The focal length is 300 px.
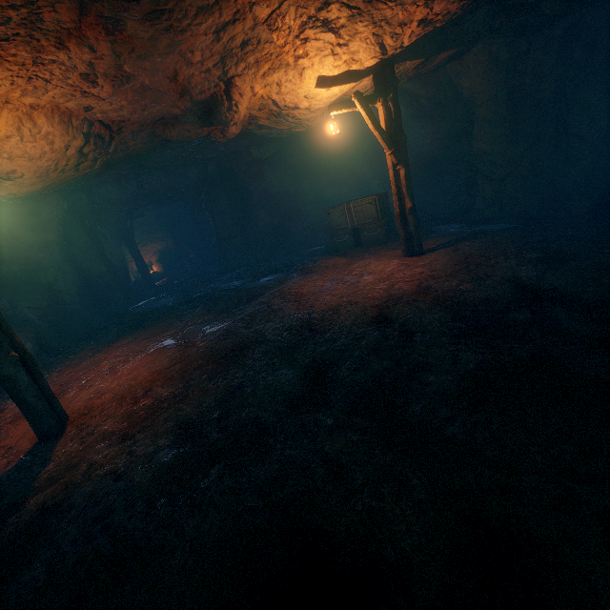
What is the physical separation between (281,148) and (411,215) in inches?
321

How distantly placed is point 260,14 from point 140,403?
22.5 ft

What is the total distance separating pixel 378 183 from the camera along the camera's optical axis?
47.9ft

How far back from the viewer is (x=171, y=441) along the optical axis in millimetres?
3822

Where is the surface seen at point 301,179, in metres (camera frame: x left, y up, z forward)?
(0.17, 6.40, 15.58)

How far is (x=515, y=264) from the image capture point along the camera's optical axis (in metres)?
5.96

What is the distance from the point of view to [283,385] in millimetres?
4273

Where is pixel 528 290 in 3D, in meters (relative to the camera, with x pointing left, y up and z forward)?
(-3.70, 0.24, 5.05)

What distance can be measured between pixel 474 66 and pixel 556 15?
6.43ft

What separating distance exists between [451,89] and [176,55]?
30.0 feet

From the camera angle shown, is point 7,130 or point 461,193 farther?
point 461,193

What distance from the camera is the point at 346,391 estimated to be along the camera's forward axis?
12.5 ft

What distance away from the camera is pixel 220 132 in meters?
8.78

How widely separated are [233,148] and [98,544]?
13456 millimetres

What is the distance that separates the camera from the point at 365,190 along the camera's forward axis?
15.6m

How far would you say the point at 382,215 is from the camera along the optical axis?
11.7 m

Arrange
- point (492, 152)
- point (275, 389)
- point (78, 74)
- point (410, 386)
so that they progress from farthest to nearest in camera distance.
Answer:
point (492, 152) > point (78, 74) > point (275, 389) > point (410, 386)

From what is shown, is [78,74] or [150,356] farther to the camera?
[150,356]

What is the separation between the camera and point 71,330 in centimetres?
1123

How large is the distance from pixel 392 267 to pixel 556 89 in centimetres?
823

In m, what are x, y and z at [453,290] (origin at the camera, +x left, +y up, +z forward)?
(-2.84, 0.28, 5.84)

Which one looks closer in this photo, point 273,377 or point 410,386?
point 410,386

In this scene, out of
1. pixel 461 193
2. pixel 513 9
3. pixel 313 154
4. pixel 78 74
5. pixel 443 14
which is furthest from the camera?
pixel 313 154
